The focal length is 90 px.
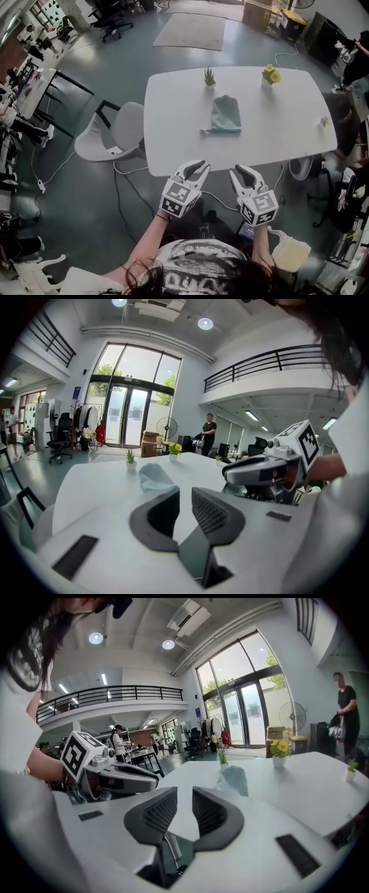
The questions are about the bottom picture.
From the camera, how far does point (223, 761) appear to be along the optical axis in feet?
1.663

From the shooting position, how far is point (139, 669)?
10.617ft

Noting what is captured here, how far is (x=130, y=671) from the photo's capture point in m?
3.030

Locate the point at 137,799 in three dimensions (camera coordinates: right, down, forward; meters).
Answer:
(-0.041, 0.049, 0.062)

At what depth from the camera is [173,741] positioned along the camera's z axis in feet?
16.992

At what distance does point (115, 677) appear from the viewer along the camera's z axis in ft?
9.179

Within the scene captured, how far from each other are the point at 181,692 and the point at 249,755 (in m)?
4.577

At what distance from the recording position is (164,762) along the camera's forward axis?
358.3cm

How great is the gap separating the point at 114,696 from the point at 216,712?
178.61 inches

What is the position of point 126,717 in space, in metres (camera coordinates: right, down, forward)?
(-2.943, -1.307, 3.849)

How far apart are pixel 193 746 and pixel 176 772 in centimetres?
264.6

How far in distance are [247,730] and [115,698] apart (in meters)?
5.466

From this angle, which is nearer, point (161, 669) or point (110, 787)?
point (110, 787)

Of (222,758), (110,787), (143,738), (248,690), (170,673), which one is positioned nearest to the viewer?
(110,787)

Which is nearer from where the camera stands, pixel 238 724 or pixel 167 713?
pixel 238 724

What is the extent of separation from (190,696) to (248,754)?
376.8 cm

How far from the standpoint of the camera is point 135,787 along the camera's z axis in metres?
0.129

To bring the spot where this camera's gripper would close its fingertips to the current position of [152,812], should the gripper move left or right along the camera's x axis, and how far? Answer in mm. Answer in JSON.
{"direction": "left", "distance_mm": 20}

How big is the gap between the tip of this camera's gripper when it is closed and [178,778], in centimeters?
45.5

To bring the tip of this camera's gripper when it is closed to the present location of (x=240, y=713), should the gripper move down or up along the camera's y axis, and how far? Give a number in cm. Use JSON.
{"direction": "up", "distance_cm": 117.8}

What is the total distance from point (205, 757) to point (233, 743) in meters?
1.494

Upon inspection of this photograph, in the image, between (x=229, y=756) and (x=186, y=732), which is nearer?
(x=229, y=756)

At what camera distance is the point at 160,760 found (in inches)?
153.83

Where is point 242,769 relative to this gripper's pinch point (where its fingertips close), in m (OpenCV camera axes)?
(0.278, 0.071, 0.241)

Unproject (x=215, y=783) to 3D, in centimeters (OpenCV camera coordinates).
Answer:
(15.4, 20.3, 39.6)

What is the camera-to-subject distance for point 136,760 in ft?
7.534

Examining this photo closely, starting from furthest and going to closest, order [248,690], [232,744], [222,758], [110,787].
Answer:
[232,744], [248,690], [222,758], [110,787]
